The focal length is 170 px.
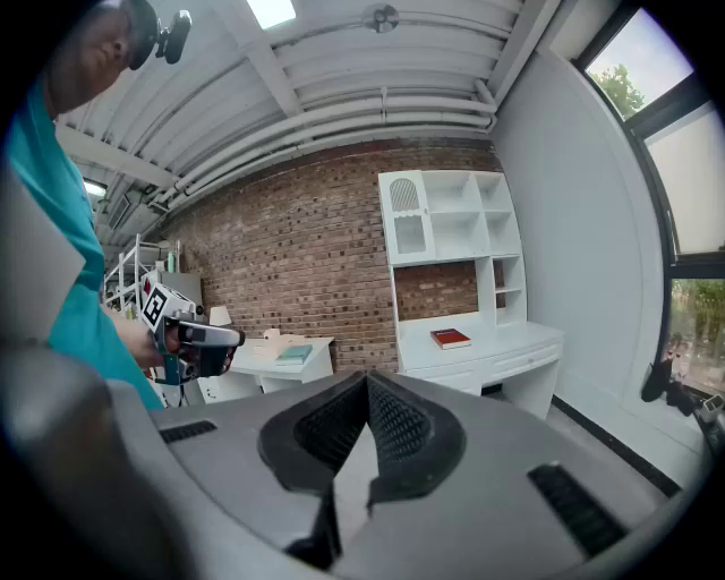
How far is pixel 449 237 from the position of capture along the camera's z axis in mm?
1279

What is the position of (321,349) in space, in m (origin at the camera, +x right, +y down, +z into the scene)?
(-0.333, 0.435, 1.186)

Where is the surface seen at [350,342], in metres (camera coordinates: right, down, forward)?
(-0.144, 0.466, 1.463)

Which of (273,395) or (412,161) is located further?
(412,161)

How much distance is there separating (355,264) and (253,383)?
1441 mm

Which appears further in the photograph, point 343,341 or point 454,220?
point 343,341

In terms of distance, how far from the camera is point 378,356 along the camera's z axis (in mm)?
1446

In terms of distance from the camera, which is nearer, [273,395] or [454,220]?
[273,395]

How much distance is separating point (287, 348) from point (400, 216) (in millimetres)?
1182

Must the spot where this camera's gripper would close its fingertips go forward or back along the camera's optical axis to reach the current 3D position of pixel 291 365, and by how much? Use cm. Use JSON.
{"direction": "forward", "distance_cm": 80.5}

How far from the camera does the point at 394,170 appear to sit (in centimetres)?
137.2

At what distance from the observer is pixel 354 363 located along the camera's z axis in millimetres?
1466

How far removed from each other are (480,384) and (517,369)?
0.233 m

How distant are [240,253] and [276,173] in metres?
0.915

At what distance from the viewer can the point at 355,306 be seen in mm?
1448

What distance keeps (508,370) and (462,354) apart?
11.16 inches

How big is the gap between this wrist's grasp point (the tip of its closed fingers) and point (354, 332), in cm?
139.2

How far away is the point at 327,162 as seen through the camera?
1.423 meters

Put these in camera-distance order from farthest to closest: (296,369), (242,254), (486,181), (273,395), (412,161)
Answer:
(242,254)
(412,161)
(486,181)
(296,369)
(273,395)

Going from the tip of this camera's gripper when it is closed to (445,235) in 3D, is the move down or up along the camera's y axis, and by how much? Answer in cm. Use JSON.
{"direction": "up", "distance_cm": 49.4}

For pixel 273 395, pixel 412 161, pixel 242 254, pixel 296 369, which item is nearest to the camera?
pixel 273 395

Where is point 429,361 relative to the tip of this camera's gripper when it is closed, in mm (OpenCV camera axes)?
(310, 296, 658)

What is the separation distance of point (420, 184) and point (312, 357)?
4.489 ft

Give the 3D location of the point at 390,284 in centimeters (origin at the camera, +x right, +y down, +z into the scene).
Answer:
(19.3, -4.0, 141.4)

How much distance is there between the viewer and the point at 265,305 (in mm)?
1528

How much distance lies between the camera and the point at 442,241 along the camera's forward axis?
4.210 feet

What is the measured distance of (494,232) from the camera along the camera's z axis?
121.5cm
